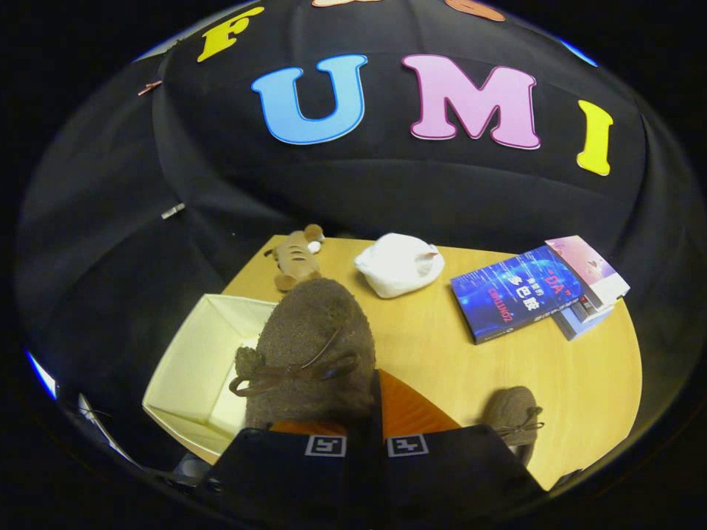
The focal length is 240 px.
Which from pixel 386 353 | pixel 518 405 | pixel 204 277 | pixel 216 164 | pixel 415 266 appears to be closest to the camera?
pixel 518 405

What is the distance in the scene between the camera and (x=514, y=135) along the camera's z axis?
43.4cm

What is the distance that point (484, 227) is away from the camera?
65.5 cm

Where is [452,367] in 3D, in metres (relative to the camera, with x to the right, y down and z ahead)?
(0.174, 0.209, 0.368)

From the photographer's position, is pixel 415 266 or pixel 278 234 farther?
pixel 278 234

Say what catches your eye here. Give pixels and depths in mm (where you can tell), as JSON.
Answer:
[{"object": "open cream box", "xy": [199, 369], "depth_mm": 344}, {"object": "wooden table", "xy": [552, 369], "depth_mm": 298}, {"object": "fuzzy brown lace-up shoe", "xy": [313, 353]}]

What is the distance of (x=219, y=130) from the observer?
0.623 m

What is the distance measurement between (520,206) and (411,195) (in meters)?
0.335

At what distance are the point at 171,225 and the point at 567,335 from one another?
1.349 m

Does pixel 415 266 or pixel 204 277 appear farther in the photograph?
pixel 204 277

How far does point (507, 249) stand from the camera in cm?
67.5

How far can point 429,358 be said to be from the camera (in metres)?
0.394

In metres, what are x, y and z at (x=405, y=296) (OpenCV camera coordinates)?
(0.117, 0.081, 0.531)

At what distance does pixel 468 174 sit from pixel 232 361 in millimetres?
774

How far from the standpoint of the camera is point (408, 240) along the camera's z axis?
0.502 meters

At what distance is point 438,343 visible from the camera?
41.6 centimetres

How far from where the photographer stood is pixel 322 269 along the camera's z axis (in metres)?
0.661

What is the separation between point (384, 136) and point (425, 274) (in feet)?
1.393
